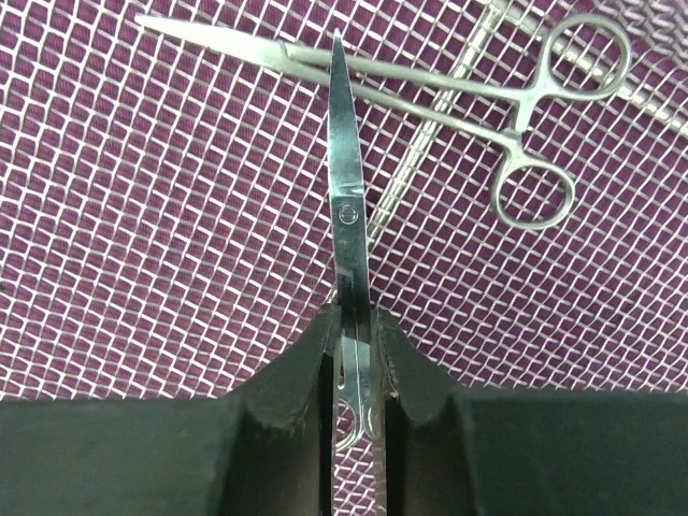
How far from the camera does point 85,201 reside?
0.136m

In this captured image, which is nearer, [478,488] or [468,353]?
[478,488]

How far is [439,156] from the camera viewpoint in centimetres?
13.6

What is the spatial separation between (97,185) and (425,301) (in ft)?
0.343

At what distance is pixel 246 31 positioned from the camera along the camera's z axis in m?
0.121

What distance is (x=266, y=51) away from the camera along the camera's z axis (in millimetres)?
122

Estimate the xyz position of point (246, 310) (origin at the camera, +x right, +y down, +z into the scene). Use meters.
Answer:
(-0.031, 0.017, 0.152)

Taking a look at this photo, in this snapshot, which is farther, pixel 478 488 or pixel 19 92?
pixel 19 92

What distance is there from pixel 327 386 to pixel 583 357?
11.2 centimetres

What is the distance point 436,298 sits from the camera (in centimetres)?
15.3

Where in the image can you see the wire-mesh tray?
[72,215]

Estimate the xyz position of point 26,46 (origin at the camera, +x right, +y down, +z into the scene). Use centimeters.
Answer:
(-8.1, -5.4, 12.2)

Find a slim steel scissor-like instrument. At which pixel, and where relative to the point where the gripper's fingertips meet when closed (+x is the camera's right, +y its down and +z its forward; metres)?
(345,183), offset (-0.003, -0.039, -0.017)

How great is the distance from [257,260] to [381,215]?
4.0cm

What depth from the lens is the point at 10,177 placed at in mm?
133

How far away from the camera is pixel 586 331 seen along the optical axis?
160 millimetres

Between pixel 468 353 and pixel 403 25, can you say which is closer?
pixel 403 25

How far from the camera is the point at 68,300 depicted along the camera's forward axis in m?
0.149

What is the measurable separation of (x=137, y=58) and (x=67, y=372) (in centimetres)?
10.4
